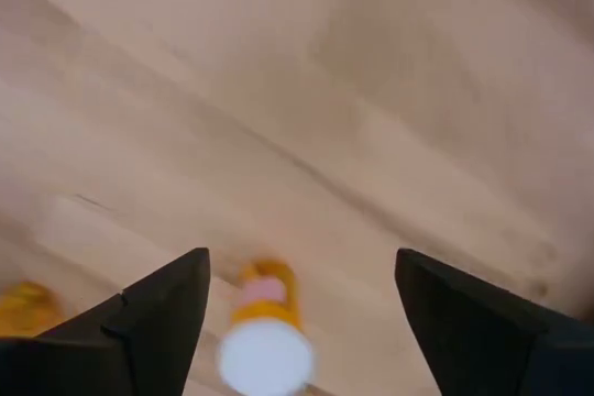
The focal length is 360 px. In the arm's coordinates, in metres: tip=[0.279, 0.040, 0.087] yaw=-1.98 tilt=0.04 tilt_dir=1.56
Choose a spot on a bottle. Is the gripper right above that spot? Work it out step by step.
Bottle: pixel (262, 329)
Spot straight below the gripper: (300, 170)
Error right in the image ≈ -0.017 m
Error up in the image ≈ -0.058 m
Image right, in the arm's axes = (cos(yaw), sin(yaw)) = (cos(-1.98), sin(-1.98)) = (-0.398, -0.917)
Image up, in the arm's axes = (-sin(yaw), cos(yaw)) = (0.917, -0.398)
Move = error right × image right + error up × image up = -0.017 × (-0.398, -0.917) + (-0.058) × (0.917, -0.398) = (-0.046, 0.039) m
Goal = tip + move = (0.279, 0.040) + (-0.046, 0.039) = (0.233, 0.079) m
Length of the move = √((-0.046)² + 0.039²) = 0.060 m
Lined up (within 0.02 m)? 0.060 ≥ 0.02, so no
